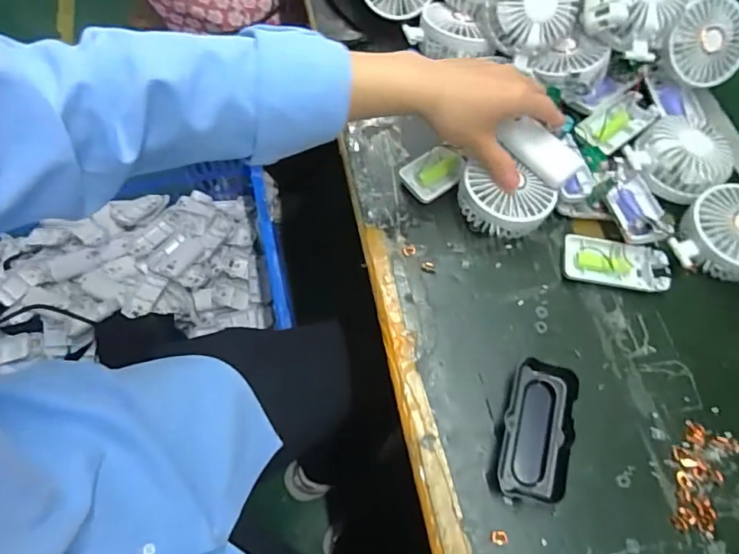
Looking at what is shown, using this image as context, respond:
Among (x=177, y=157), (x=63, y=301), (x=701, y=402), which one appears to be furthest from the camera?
(x=63, y=301)

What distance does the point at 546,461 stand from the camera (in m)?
0.391

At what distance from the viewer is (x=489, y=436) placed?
408mm

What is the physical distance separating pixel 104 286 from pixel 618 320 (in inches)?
33.31

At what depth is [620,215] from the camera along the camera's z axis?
0.455 metres

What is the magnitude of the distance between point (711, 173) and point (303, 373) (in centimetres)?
48.3

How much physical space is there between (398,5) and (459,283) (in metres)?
0.322

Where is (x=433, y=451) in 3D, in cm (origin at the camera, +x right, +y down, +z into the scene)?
(5.1, 14.0, 40.3)

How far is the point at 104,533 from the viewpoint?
40.0 centimetres

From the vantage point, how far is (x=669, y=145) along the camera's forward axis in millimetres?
467

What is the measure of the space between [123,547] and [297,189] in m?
0.948

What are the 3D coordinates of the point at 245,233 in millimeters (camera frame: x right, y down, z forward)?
(-252, -88, 1016)

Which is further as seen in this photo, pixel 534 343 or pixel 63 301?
pixel 63 301

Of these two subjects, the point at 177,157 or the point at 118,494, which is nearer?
the point at 177,157

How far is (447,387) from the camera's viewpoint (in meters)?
0.423

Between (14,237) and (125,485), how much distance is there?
2.781 ft

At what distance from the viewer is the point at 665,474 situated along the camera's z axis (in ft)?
1.297

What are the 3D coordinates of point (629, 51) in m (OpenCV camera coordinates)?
(0.252, -0.219, 0.486)

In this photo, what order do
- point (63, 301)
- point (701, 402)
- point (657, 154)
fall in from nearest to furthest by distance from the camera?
point (701, 402), point (657, 154), point (63, 301)

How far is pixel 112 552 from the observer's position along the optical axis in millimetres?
400

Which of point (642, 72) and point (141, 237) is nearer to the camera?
point (642, 72)

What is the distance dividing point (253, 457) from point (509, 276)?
31.5 centimetres

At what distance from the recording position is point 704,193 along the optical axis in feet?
1.507
